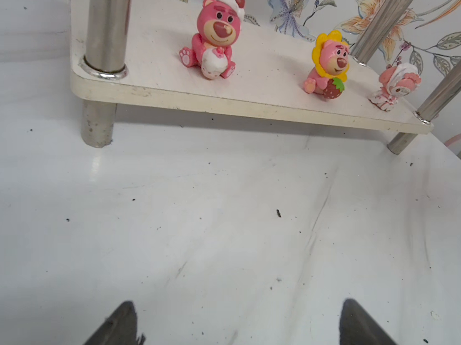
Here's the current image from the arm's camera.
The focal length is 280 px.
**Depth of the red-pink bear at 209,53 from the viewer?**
about 233 mm

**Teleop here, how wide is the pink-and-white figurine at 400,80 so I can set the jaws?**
about 40 mm

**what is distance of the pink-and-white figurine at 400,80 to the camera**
about 362 mm

